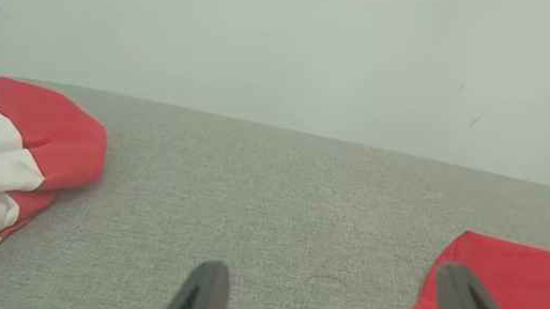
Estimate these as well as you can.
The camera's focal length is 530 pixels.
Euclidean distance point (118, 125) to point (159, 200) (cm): 12
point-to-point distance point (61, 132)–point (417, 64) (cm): 44
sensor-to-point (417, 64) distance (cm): 64
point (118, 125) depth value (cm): 42
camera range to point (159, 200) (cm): 32
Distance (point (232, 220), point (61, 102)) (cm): 14
